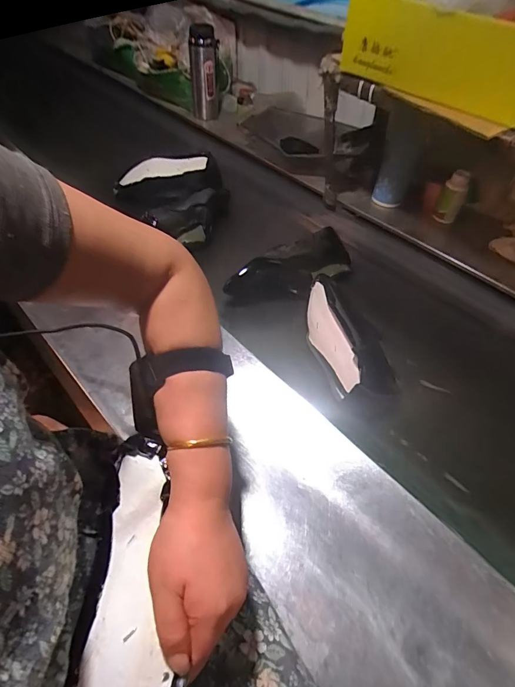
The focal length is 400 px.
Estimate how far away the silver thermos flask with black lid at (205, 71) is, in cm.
108.4
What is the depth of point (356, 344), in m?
0.604
